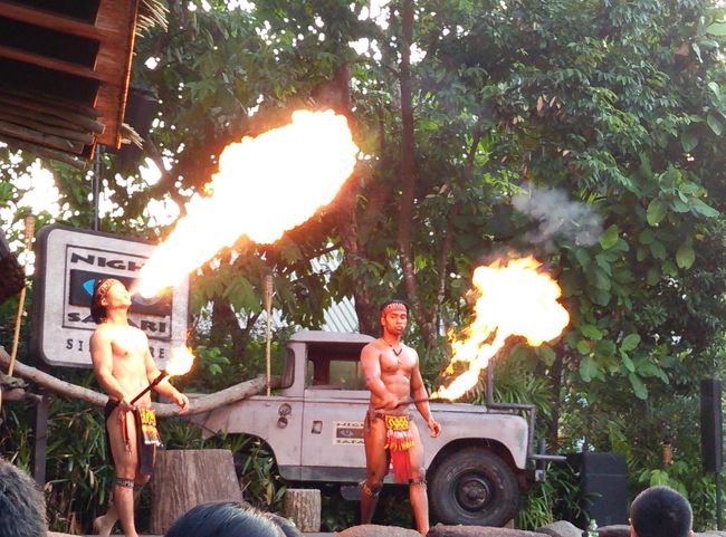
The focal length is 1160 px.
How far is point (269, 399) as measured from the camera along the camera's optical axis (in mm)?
11266

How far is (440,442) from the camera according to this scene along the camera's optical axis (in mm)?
11430

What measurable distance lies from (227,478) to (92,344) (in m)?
2.14

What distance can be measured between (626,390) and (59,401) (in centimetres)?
670

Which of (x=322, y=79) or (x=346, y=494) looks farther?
(x=322, y=79)

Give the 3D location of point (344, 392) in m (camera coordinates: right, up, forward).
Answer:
(-0.18, -1.20, 11.30)

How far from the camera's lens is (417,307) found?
13.8m

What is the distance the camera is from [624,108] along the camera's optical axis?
523 inches

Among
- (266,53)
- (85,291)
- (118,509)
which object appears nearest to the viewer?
(118,509)

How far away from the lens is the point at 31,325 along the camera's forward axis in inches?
390

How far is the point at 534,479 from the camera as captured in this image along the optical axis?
1167cm

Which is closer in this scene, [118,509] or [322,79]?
[118,509]

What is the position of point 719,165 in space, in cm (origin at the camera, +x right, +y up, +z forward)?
(430, 124, 1402)

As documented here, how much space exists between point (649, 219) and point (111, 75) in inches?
324

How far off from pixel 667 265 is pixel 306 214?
499cm

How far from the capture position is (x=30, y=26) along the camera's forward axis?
6105mm

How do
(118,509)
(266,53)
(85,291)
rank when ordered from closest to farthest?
(118,509), (85,291), (266,53)

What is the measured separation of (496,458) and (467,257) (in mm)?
3206

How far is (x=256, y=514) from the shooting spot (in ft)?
6.59

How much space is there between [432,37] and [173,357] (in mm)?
5483

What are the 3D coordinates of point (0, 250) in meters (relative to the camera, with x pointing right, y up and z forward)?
(-2.40, 0.12, 7.70)

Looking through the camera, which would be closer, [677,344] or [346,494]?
[346,494]

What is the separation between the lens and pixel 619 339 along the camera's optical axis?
1389cm
